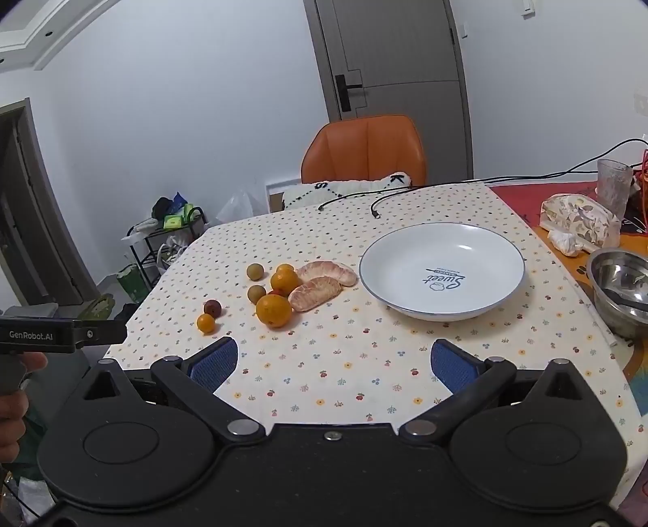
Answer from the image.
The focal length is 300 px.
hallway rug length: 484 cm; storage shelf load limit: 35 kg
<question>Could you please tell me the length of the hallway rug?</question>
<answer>484 cm</answer>
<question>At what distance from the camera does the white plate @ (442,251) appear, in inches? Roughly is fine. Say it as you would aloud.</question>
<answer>sixteen inches</answer>
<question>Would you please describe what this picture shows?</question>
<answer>A black gripper reaches toward a table with a patterned cover, on which fruit-like items and a shallow white dish are set out, with an orange-brown chair and grey doors behind.</answer>
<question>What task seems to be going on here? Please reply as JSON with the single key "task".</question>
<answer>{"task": "picking up the food items and placing them on the plate"}</answer>
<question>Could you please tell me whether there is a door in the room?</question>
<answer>Yes, there is.</answer>
